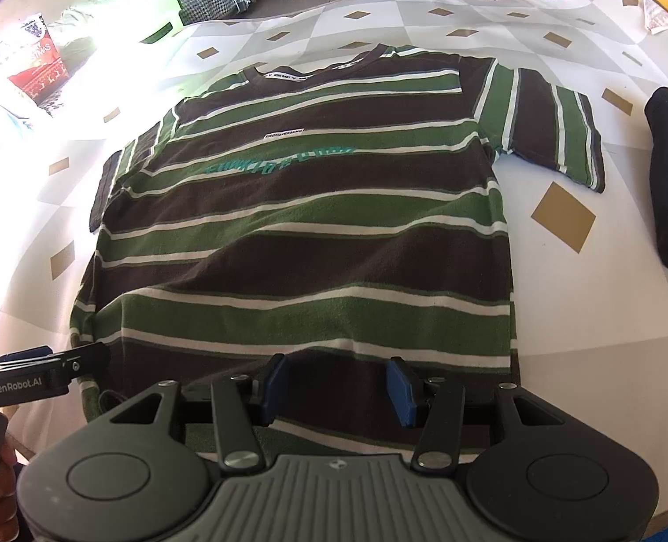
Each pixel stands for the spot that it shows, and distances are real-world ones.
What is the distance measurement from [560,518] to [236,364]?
17.1 cm

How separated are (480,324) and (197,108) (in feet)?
1.222

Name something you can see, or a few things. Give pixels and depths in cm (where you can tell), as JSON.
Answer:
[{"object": "T-shirt", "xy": [299, 226], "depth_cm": 20.5}, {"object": "red package", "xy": [35, 69]}]

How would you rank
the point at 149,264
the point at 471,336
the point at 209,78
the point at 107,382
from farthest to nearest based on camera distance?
the point at 209,78 → the point at 149,264 → the point at 107,382 → the point at 471,336

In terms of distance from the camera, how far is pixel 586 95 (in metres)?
0.238

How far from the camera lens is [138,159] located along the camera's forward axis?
1.062 feet

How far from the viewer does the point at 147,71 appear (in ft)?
1.843

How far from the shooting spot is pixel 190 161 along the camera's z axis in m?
0.288

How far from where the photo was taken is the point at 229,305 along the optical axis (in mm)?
192

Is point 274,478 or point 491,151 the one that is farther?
point 491,151

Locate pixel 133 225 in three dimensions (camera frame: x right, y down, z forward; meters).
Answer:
(-0.184, -0.044, 0.260)

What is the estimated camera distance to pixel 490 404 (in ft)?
0.246

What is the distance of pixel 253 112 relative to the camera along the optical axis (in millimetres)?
300

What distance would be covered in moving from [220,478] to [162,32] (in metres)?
1.048

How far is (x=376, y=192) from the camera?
0.210 m

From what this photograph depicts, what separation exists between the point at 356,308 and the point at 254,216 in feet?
0.344

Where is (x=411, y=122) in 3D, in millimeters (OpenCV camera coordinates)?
(63, -121, 242)

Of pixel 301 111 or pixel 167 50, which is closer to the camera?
pixel 301 111
